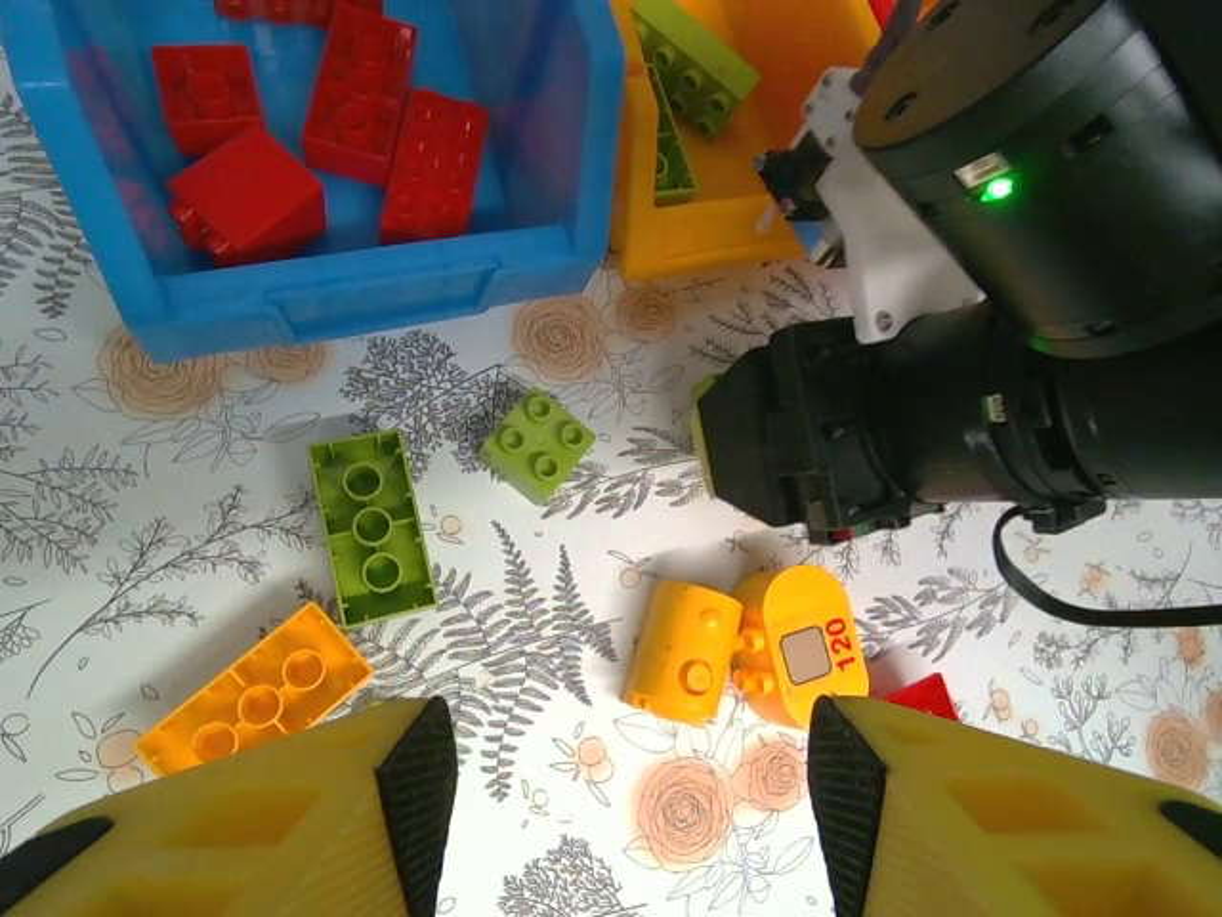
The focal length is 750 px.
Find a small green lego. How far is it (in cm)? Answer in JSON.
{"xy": [539, 444], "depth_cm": 27.9}
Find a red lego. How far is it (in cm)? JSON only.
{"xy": [930, 692], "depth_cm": 30.1}
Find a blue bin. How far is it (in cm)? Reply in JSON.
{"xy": [382, 297], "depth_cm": 24.7}
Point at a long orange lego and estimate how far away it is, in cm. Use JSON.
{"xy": [254, 690], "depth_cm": 23.1}
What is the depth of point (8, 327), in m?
0.25
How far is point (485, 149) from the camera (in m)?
0.32
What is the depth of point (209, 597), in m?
0.25
